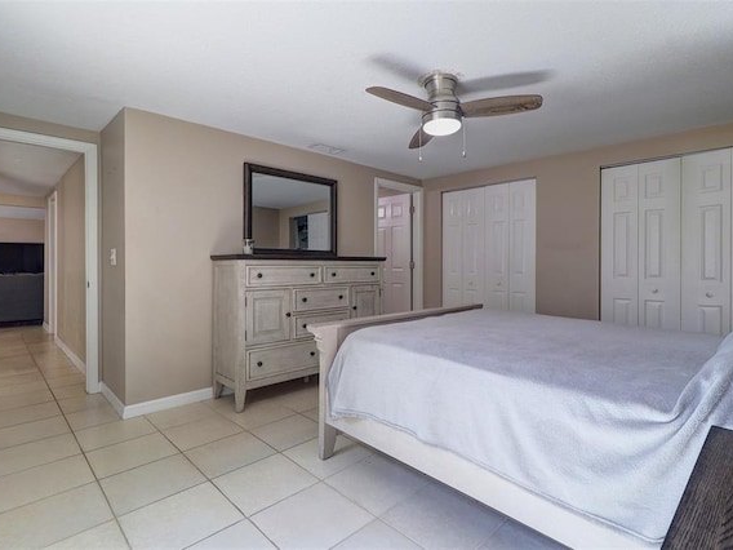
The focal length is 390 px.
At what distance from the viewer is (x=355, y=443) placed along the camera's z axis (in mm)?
2354

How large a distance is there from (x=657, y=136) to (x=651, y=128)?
26 centimetres

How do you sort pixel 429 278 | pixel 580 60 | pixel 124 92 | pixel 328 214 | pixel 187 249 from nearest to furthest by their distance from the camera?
pixel 580 60 → pixel 124 92 → pixel 187 249 → pixel 328 214 → pixel 429 278

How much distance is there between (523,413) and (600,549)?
42 cm

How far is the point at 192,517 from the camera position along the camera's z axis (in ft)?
5.52

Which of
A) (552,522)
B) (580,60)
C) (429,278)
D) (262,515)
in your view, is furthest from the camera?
(429,278)

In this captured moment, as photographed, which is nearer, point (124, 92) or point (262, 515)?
point (262, 515)

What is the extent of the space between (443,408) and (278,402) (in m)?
1.90

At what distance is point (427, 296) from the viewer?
5013 mm

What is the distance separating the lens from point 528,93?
8.18 ft

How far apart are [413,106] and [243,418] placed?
2326mm

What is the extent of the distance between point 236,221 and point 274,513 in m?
2.34

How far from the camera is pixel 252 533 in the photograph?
61.8 inches

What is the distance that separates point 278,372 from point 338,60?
88.2 inches

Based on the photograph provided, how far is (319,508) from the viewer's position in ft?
5.69

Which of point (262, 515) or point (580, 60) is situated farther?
point (580, 60)

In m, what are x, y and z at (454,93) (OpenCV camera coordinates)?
(0.55, -1.13, 2.39)

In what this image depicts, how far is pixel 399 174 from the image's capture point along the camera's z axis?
4.77 m

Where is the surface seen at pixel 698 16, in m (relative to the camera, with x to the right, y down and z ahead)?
(1.47, -1.14, 1.67)

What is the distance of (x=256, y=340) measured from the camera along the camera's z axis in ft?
9.70

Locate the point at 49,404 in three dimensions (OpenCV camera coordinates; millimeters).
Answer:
(-2419, 991, 3018)

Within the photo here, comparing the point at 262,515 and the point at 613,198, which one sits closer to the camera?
the point at 262,515

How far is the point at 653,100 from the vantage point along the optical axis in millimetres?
2526
